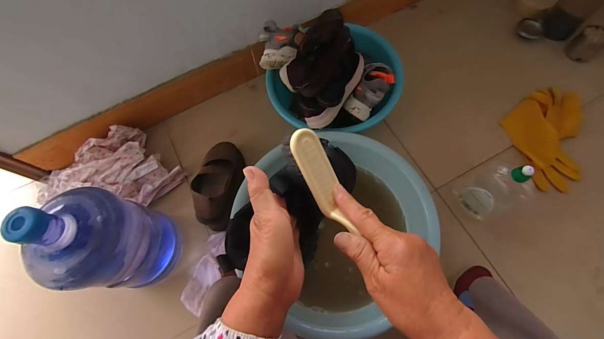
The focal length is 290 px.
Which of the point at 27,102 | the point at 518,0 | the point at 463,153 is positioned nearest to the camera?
the point at 27,102

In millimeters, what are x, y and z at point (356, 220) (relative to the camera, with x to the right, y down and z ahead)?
(53, 49, 280)

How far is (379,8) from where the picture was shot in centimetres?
100.5

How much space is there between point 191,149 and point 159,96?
0.582ft

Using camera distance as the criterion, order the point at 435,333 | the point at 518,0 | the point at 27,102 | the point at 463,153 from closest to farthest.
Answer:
the point at 435,333 → the point at 27,102 → the point at 463,153 → the point at 518,0

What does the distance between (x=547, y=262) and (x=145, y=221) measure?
999mm

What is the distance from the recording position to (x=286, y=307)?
10.49 inches

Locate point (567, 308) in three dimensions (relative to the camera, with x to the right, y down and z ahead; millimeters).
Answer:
(643, 337, 709)

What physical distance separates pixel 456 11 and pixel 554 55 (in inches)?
14.26

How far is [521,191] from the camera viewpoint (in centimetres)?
62.4

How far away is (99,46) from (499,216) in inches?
43.64

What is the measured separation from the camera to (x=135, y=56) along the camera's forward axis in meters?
0.772

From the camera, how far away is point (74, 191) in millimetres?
567

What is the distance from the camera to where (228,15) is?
2.610ft

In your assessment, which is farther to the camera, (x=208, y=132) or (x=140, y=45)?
(x=208, y=132)

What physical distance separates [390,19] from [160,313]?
1252 millimetres

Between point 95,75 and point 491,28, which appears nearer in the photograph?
point 95,75

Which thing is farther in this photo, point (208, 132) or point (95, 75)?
point (208, 132)

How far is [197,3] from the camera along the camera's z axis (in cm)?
76.4

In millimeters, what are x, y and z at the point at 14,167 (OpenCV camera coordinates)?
(-745, -6, 757)

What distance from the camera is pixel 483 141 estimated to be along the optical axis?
2.847 feet

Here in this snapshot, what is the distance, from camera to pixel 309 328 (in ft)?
1.836

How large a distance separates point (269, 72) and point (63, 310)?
2.779 feet
